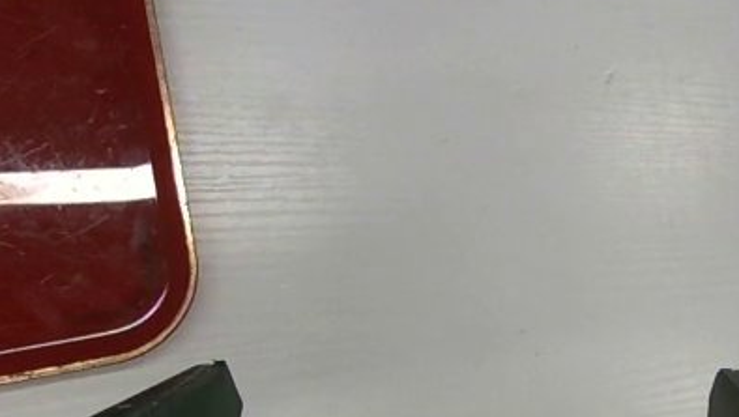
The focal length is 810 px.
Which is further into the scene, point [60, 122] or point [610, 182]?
Point [610, 182].
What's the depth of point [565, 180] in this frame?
About 331 millimeters.
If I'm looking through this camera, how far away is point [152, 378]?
About 289 millimeters.
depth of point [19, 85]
About 289 millimeters.
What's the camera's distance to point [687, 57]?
About 350 millimeters.
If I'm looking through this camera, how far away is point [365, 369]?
About 305 millimeters.
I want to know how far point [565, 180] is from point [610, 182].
About 21 millimeters.
